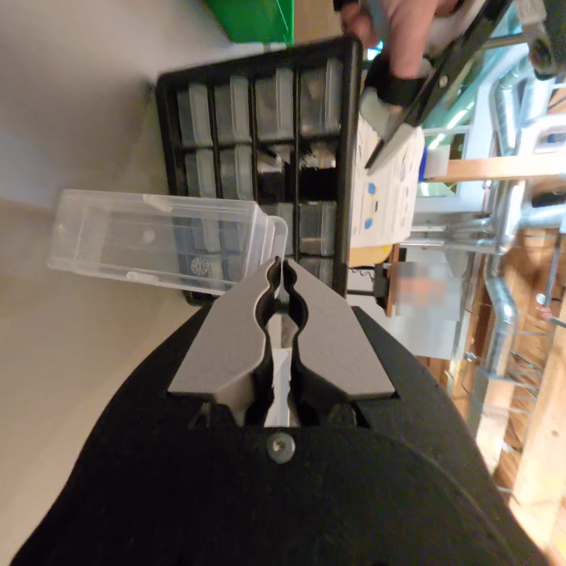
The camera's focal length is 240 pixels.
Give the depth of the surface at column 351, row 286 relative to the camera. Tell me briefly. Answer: Close to 4.5 m.
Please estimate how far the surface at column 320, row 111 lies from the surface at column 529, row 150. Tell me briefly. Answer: About 3.4 m.
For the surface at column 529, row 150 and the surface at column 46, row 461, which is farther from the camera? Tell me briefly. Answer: The surface at column 529, row 150 is the more distant one.
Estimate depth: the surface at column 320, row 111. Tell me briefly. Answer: Depth: 0.2 m.
